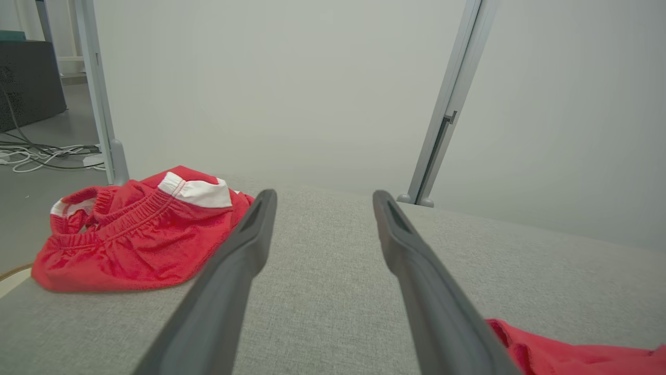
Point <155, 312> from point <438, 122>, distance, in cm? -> roughly 70.1cm
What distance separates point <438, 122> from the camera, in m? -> roughly 0.688m
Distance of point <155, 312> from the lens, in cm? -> roughly 21.9cm
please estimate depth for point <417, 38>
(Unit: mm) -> roughly 612mm
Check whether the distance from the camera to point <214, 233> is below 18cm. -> no
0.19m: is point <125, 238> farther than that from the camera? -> yes
